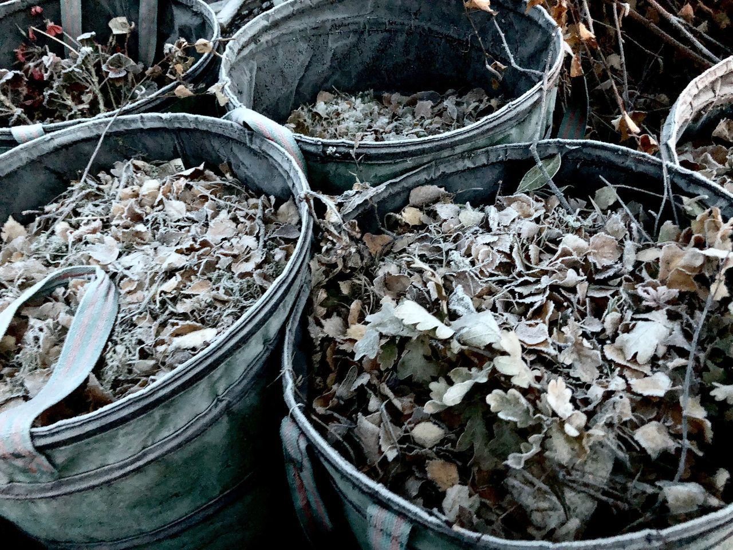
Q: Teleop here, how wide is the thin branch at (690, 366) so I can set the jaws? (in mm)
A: 5 millimeters
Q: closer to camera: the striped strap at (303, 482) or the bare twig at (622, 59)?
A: the striped strap
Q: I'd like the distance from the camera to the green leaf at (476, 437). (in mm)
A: 783 millimeters
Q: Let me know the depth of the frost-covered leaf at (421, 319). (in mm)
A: 805 millimeters
